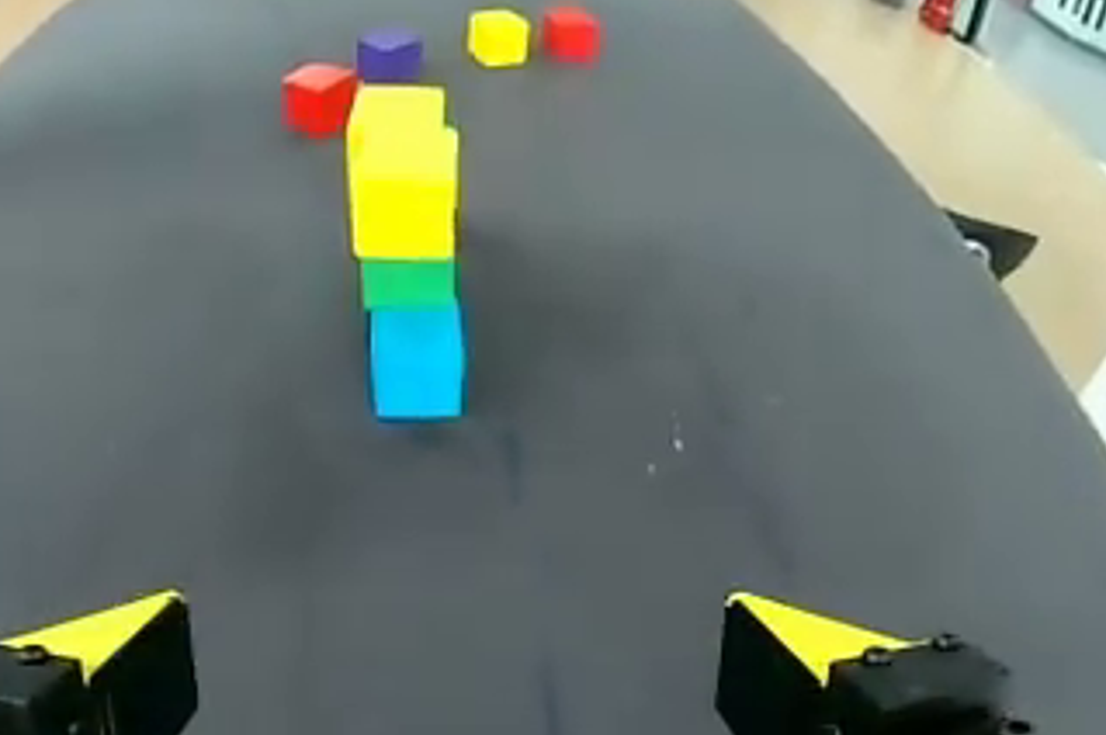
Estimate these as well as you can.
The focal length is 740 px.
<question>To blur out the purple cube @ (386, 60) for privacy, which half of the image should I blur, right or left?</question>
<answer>left</answer>
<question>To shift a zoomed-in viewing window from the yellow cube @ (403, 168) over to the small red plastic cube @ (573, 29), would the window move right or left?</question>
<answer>right</answer>
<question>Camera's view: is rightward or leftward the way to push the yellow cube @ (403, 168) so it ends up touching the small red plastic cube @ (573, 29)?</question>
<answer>rightward</answer>
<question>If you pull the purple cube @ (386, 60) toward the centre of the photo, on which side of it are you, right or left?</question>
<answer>right</answer>
